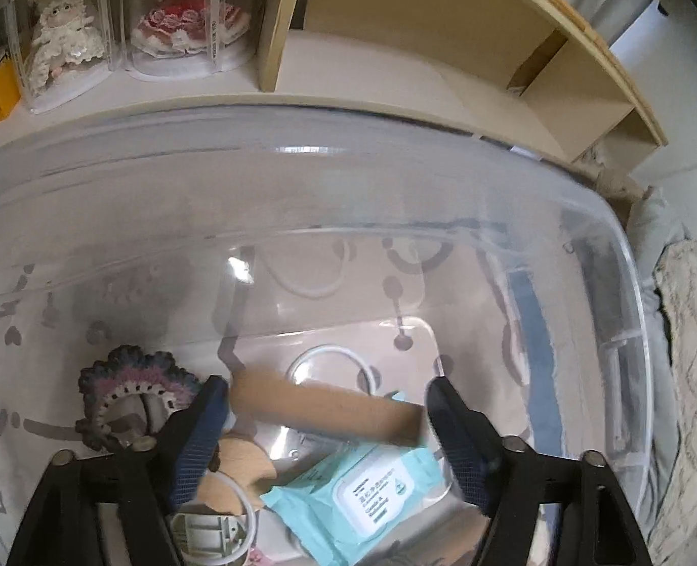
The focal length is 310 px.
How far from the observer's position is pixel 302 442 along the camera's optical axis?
228 mm

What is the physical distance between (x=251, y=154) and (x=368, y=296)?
19.4 cm

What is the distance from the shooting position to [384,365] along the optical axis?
0.277m

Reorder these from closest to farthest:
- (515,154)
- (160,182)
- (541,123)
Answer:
(160,182)
(515,154)
(541,123)

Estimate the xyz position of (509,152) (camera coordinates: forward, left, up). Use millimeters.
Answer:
(508, -312, 253)

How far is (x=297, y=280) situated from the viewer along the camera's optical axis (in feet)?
0.854

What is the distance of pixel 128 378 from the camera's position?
177mm

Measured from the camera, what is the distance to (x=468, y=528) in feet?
0.718

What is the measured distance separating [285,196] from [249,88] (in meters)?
0.161

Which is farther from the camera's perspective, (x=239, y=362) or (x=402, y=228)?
(x=402, y=228)

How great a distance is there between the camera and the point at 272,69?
284 mm

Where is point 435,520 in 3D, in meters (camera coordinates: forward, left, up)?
(0.242, -0.094, -0.240)

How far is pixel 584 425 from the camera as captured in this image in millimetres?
367

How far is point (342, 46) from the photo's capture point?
0.430m

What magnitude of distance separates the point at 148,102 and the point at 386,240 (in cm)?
32.0

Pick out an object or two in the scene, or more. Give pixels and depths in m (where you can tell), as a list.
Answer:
- teal wipes pack (368, 500): 0.195 m
- crocheted coaster (135, 386): 0.180 m
- carved wooden plaque (327, 409)
- clear plastic bin (580, 214)

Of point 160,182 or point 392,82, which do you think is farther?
point 392,82

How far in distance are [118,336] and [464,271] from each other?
334 mm
